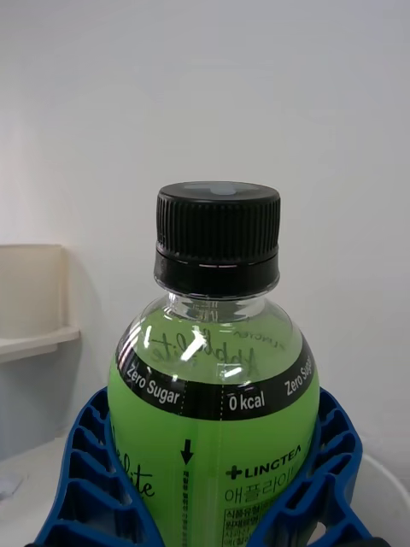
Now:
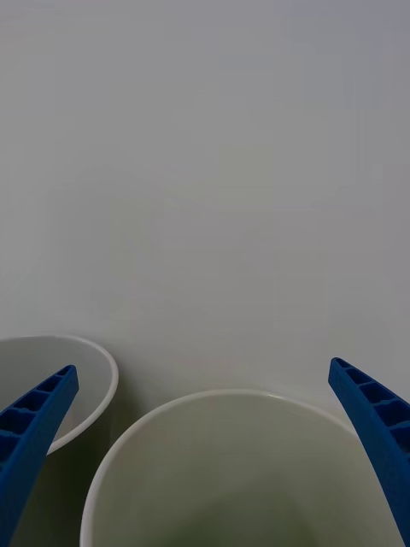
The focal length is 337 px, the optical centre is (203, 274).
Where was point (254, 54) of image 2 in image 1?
out of view
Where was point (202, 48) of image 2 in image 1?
out of view
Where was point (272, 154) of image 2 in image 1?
out of view
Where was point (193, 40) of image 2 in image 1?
out of view
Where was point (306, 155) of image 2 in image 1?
out of view
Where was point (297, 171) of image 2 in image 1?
out of view
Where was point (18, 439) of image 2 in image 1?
on the gripper
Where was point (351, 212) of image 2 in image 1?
out of view
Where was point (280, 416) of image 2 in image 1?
out of view
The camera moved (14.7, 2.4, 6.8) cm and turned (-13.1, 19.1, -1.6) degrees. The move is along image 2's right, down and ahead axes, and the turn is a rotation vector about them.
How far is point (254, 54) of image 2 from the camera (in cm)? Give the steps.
In image 1: out of view, so can't triangulate
Depth ≈ 26.2 cm
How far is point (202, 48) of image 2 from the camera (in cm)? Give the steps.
In image 1: out of view, so can't triangulate
Depth ≈ 28.4 cm
